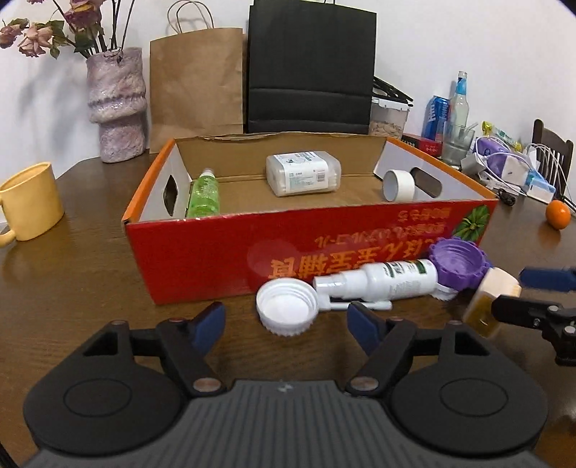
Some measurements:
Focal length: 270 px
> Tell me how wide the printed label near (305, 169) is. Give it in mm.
The printed label near (305, 169): about 54 mm.
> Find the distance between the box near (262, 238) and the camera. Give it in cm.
Maybe 16.2 cm.
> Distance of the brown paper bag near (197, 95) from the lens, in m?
0.461 m from the camera.
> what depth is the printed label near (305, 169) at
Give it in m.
It's 0.313 m away.
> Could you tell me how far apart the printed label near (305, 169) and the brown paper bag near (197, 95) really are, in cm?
Looks like 32.5 cm.
